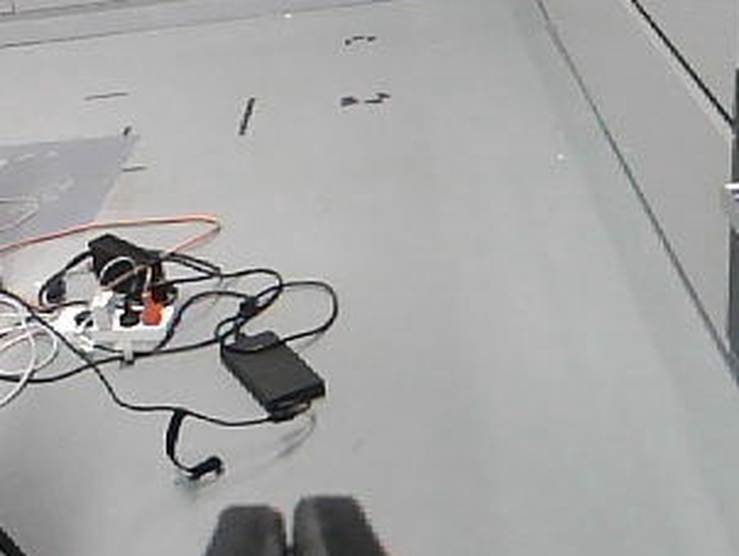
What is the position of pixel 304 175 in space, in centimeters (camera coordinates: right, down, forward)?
(-14.0, -22.2, 260.2)

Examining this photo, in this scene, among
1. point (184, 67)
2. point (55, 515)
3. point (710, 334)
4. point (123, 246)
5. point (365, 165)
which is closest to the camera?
point (55, 515)

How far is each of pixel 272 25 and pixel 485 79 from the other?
89.6cm

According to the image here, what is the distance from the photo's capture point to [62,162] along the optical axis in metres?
2.851

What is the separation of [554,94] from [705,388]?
125.6 cm

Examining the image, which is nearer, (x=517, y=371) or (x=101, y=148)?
(x=517, y=371)

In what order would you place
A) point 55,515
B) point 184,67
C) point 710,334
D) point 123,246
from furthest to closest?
point 184,67 → point 123,246 → point 710,334 → point 55,515

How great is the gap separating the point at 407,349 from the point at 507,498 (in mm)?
407

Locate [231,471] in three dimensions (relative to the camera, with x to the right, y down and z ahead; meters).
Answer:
(-0.194, 0.272, 1.687)

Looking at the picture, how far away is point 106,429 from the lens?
1809mm

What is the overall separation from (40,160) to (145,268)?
0.818m

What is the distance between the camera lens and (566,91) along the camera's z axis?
9.438ft

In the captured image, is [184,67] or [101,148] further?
[184,67]

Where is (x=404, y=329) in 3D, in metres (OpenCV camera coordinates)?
(0.057, 0.085, 1.991)

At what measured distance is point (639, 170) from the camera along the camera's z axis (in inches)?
89.53

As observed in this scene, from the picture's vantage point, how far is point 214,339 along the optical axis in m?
2.016

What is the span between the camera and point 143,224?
97.18 inches

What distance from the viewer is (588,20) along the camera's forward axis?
2.623 m

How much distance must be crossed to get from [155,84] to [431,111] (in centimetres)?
85.0

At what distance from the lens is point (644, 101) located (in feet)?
6.974

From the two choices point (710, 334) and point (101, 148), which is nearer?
point (710, 334)

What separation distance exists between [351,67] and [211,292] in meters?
1.238

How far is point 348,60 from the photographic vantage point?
3.277m
